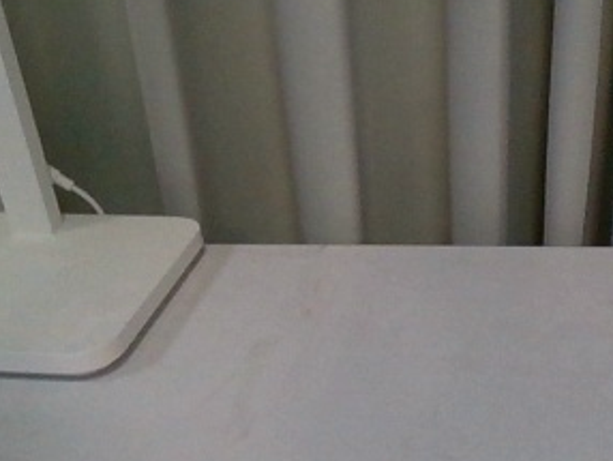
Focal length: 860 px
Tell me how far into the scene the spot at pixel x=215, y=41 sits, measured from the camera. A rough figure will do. About 22 inches
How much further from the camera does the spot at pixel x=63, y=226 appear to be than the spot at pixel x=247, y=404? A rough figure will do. About 6 inches
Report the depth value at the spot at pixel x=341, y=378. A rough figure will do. About 16 inches
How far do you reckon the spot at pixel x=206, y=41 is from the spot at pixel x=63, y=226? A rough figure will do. About 6 inches
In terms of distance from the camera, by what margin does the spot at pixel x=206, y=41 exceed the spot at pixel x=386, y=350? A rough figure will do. About 5 inches
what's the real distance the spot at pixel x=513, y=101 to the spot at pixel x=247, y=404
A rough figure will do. About 10 inches
